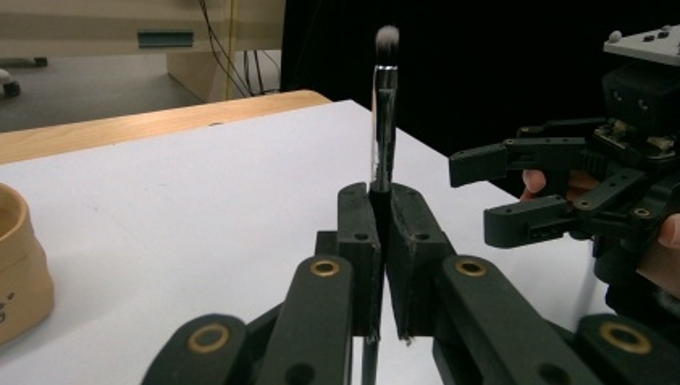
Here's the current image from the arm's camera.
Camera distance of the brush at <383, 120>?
Approximately 9.1 centimeters
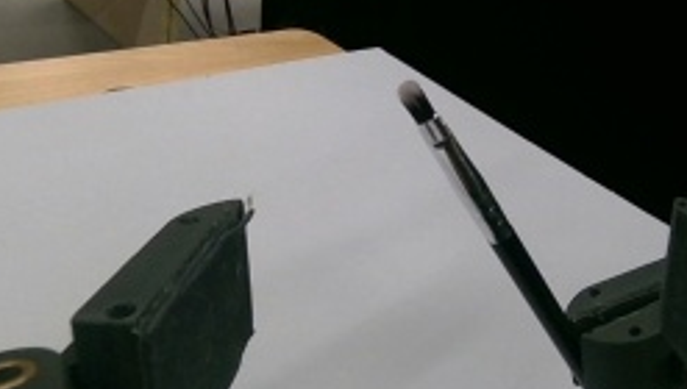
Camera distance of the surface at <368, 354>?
Approximately 29.2 centimeters
